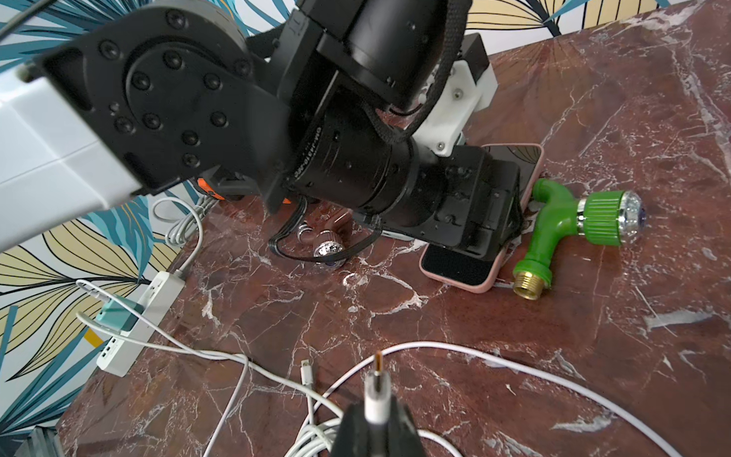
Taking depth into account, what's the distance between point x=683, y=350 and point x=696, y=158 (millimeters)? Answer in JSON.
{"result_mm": 149}
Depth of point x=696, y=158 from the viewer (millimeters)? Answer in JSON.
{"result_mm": 255}
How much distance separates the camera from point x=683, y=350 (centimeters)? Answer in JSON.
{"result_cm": 20}
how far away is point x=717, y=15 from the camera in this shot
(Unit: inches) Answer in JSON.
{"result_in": 12}
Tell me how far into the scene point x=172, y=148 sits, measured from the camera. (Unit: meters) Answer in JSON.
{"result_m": 0.14}
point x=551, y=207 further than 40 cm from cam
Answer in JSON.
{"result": false}
